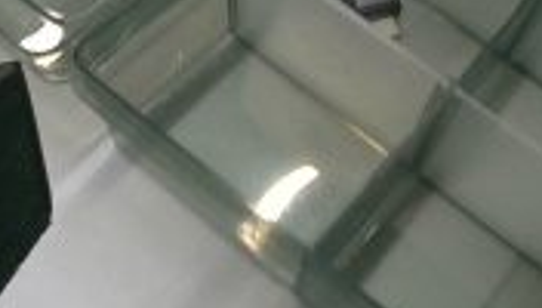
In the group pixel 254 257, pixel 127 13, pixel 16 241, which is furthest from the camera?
pixel 254 257

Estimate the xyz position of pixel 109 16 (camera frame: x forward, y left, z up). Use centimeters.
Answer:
(14.5, 3.4, 2.9)

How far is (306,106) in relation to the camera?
18.6cm

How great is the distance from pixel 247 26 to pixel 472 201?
76 millimetres

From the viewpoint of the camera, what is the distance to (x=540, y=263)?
165 mm

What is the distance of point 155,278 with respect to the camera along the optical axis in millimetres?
164

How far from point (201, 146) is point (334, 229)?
0.203 feet

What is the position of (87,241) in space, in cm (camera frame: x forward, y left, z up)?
(16.8, 4.4, -2.1)

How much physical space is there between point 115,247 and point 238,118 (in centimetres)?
4.7

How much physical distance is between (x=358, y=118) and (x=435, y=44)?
38mm

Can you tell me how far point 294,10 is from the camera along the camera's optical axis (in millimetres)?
162

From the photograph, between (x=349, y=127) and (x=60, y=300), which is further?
(x=349, y=127)

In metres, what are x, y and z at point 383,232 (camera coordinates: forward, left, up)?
(0.170, -0.029, -0.020)

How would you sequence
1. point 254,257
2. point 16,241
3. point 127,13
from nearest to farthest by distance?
point 16,241, point 127,13, point 254,257

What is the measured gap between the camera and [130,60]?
18.9 centimetres

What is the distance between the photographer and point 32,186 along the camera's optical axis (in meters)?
0.089

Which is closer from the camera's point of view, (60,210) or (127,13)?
(127,13)

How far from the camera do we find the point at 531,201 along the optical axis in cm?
14.8

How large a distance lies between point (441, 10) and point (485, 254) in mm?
76

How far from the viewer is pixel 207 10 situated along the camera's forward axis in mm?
197

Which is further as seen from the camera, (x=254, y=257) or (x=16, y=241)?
(x=254, y=257)

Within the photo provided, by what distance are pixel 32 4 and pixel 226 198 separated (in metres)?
0.101

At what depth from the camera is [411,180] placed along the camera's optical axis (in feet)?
0.577
